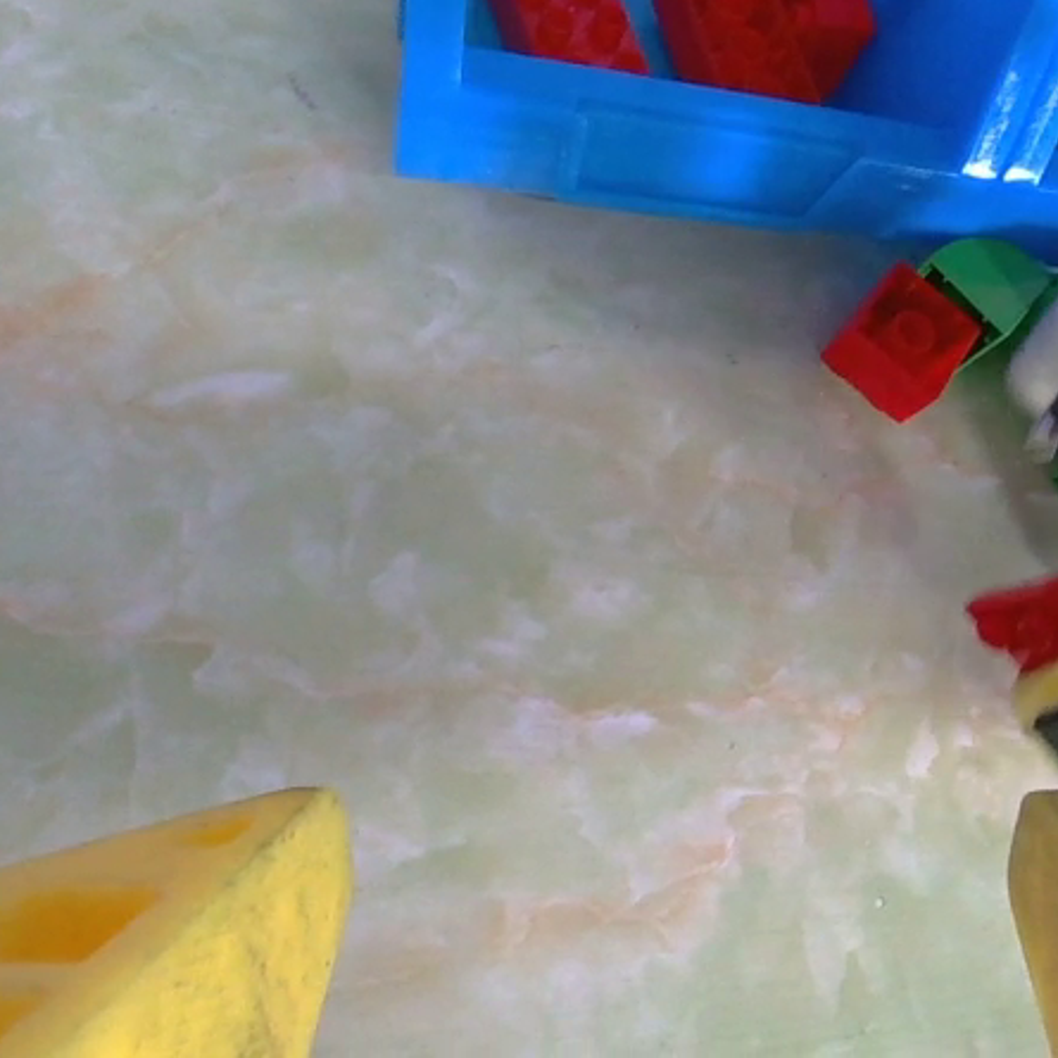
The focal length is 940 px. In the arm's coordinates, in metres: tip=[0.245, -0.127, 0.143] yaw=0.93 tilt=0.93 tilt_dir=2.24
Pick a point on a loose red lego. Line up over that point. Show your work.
Loose red lego: at (902, 341)
Where the gripper would land: (488, 816)
Gap right in the image ≈ 0.103 m
Gap up in the image ≈ 0.131 m
Image right, in the arm's axes = (cos(yaw), sin(yaw)) = (cos(0.93), sin(0.93)) = (0.598, 0.802)
Image up, in the arm's axes = (-sin(yaw), cos(yaw)) = (-0.802, 0.598)
Move = gap right * image right + gap up * image up = 0.103 * (0.598, 0.802) + 0.131 * (-0.802, 0.598) = (-0.043, 0.161) m
Goal = tip + move = (0.245, -0.127) + (-0.043, 0.161) = (0.202, 0.034) m
Length of the move = sqrt((-0.043)^2 + 0.161^2) = 0.167 m
Lined up to begin with (within 0.02 m)? 0.167 >= 0.02, so no
